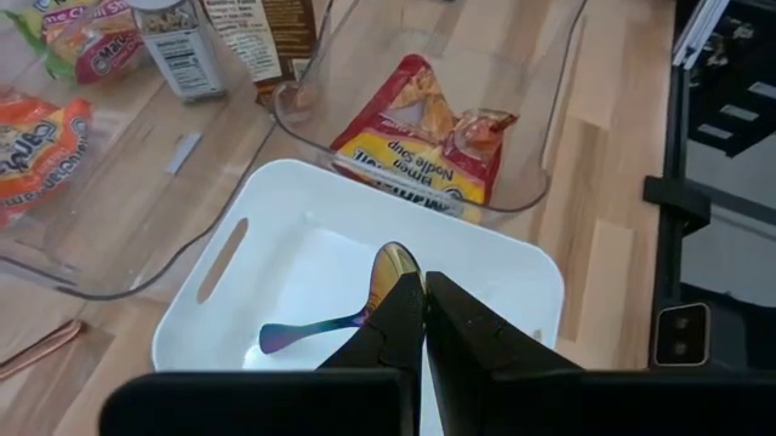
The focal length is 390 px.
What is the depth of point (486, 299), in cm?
27.7
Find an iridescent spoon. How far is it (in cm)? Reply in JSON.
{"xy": [273, 333], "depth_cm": 26.8}
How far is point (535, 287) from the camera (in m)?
0.24
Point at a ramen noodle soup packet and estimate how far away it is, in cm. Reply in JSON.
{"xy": [438, 147], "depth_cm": 27.8}
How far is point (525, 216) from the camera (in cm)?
33.5
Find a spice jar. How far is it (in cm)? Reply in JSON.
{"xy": [167, 19], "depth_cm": 27.2}
